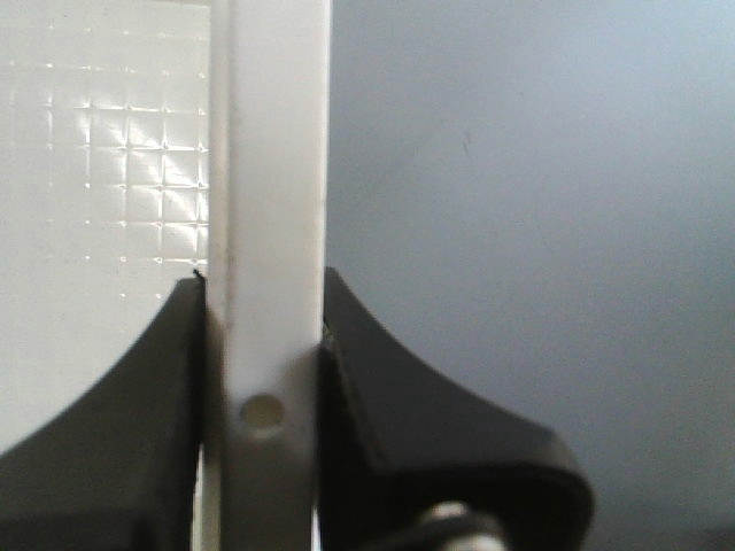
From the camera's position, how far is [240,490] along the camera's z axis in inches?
3.48

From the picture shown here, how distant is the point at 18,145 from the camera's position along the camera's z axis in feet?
0.927

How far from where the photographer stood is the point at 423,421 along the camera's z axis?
0.062 metres

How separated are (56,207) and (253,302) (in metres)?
0.243

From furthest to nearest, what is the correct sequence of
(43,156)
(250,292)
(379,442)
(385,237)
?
(385,237)
(43,156)
(250,292)
(379,442)

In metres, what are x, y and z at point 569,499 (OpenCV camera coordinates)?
(0.020, 0.024, 0.056)

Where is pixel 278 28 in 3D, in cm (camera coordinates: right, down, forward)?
(-1.4, -3.5, 8.9)

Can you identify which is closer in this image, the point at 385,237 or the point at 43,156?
the point at 43,156

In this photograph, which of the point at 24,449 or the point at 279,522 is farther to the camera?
the point at 279,522

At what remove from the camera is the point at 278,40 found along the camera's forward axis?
0.089 m

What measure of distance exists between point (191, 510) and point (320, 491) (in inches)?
0.78

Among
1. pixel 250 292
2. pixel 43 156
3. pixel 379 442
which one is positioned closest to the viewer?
pixel 379 442

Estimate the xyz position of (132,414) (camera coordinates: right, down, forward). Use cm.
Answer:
(-2.8, 1.9, 6.9)

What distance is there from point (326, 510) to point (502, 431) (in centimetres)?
3.9

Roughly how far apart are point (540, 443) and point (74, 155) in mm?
288

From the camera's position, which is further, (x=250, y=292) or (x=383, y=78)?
(x=383, y=78)

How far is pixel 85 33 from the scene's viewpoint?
0.287 m

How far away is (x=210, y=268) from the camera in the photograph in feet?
0.323

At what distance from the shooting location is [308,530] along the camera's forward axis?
9.3cm

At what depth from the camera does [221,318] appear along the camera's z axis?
90mm

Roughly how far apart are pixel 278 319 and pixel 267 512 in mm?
31

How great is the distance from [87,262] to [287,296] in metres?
0.240

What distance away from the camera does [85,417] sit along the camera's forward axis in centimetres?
6.9
